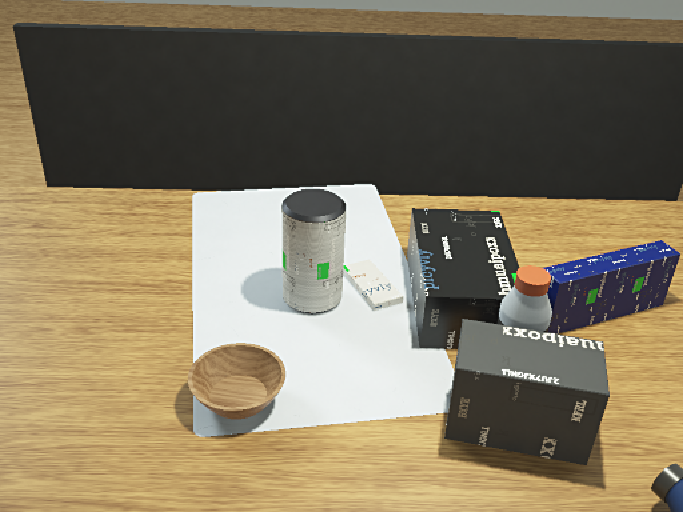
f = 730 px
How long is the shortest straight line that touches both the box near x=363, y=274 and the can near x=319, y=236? approximately 0.018 metres
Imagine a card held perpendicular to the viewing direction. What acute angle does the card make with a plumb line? approximately 34°
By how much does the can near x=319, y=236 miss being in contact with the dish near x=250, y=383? approximately 0.093 metres
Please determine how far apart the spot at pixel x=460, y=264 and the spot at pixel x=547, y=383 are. approximately 0.198 metres
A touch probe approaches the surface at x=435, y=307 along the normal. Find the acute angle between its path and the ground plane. approximately 0°
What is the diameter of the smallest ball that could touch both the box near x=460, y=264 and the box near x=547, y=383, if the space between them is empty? approximately 0.055 metres
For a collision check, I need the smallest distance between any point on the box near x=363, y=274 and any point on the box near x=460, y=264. approximately 0.011 metres
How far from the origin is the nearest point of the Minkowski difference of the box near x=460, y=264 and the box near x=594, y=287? approximately 0.022 metres
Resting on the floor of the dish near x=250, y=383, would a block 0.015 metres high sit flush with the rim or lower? yes
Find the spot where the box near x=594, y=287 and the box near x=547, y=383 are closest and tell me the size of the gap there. approximately 0.100 metres
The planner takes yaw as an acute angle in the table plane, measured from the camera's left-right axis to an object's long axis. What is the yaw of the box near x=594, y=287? approximately 23°
